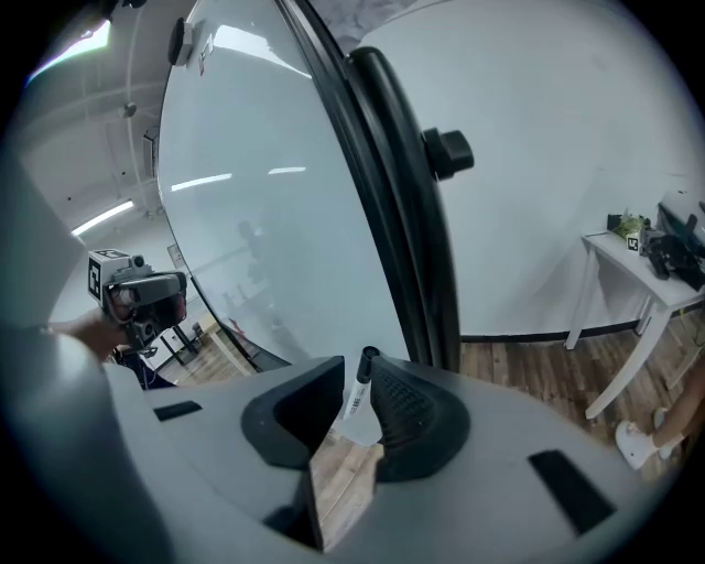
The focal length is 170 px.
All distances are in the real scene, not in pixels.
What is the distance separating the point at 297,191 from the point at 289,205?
15 mm

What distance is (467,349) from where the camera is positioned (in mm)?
1044

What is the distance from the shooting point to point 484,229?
71.9 cm

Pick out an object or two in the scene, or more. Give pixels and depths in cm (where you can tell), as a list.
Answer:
- wooden floor (343, 486)
- whiteboard (277, 221): 13.2 cm
- marker (353, 400)

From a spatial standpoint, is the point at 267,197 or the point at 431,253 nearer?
the point at 431,253

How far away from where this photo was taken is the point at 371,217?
85mm

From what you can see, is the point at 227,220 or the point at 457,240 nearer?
the point at 227,220

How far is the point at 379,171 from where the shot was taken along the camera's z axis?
7.0 centimetres

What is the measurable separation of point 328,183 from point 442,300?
0.309 feet

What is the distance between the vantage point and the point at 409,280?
91 mm

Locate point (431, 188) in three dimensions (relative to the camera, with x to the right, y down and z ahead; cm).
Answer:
(3.2, -3.8, 6.2)

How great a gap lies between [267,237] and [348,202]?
104 mm

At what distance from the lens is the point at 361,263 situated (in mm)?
110

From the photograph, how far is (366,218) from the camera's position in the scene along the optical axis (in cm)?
8.9

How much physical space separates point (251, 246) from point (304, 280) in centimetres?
9.2

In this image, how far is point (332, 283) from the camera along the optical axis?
0.132 meters

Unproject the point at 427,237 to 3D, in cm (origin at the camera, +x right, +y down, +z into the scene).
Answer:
(3.3, -1.8, 7.0)
